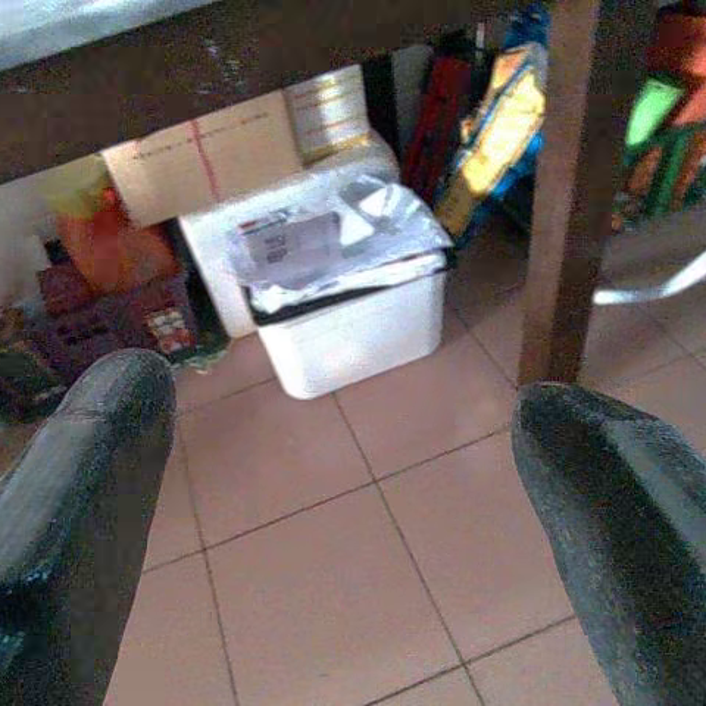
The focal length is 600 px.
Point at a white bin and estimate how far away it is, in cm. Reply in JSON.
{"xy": [327, 349], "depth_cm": 97.9}
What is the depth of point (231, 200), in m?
1.015
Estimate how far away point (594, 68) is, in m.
0.552
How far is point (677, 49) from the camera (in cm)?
96.7
